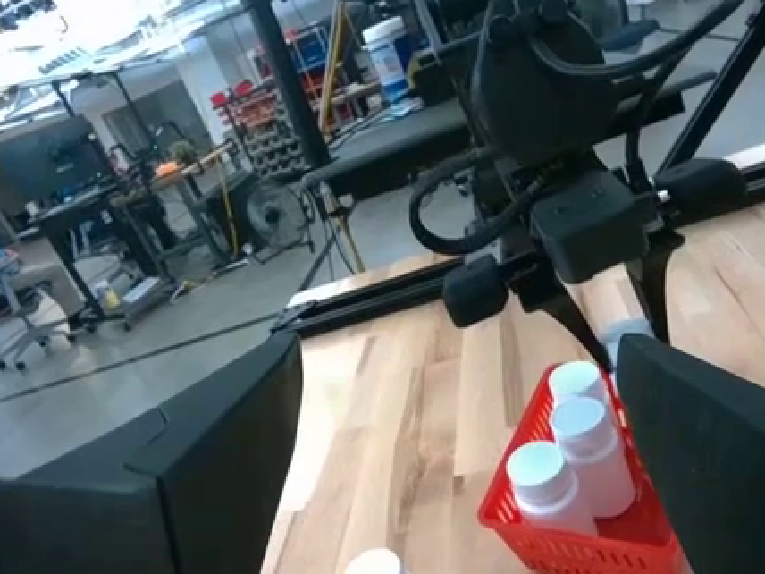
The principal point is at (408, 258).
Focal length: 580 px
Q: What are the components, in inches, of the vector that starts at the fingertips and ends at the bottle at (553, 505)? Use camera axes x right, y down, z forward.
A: (2.9, 4.9, 8.8)
